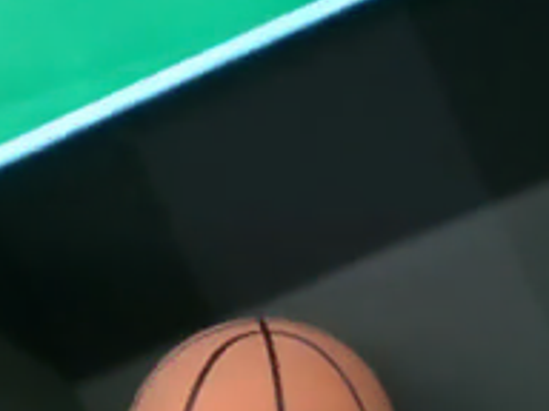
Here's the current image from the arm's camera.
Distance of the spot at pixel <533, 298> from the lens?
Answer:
30.3 cm
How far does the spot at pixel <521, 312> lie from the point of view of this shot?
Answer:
30.3 cm
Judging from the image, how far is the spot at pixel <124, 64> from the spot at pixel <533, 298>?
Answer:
11.1 cm
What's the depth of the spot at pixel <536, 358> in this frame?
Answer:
30.4 cm
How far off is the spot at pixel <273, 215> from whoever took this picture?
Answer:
30.4 cm
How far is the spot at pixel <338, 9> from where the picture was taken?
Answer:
29.1 cm
